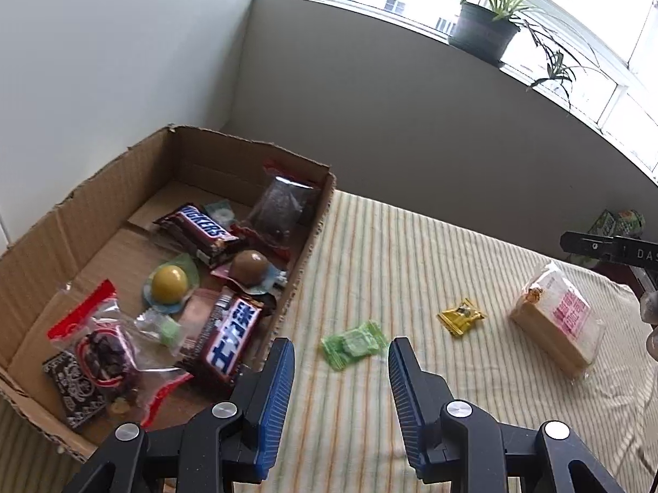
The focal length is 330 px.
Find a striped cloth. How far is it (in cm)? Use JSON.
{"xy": [402, 248], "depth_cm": 32.1}
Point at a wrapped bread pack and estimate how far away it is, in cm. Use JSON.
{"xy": [561, 321], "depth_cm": 26.8}
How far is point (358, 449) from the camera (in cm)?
17.4
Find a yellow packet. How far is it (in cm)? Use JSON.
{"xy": [461, 316], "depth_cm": 27.1}
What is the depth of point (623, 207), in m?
0.77
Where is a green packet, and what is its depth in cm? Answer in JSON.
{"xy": [353, 344], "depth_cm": 22.5}
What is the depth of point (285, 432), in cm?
17.0
